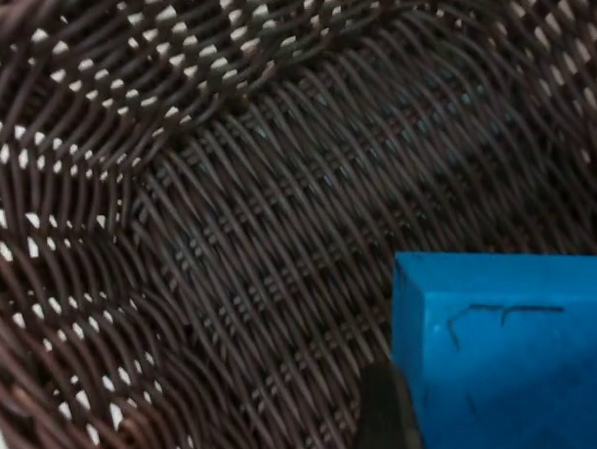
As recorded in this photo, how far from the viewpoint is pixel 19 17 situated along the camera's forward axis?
138 mm

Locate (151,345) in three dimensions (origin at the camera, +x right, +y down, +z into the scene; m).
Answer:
(-0.042, 0.034, 0.168)

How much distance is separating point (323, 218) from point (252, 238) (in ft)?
0.07

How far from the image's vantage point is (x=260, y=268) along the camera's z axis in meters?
0.18

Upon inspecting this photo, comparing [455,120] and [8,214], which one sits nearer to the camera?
[8,214]

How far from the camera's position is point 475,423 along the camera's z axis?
8.7cm

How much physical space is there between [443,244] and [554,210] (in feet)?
0.12

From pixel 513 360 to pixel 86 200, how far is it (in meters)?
0.13

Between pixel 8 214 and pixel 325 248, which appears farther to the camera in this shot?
pixel 325 248

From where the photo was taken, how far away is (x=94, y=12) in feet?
0.48

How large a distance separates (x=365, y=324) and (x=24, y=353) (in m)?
0.09

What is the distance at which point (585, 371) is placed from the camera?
86 mm

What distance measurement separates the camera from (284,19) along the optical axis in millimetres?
175

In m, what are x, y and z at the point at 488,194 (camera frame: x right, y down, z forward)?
(0.058, -0.009, 0.184)

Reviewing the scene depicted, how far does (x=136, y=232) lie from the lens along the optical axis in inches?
7.23

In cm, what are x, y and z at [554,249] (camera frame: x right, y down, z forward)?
(7.8, 0.8, 18.2)

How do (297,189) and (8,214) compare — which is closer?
(8,214)

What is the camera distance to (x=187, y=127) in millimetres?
183

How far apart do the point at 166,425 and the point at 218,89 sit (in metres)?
0.10

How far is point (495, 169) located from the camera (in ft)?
0.60
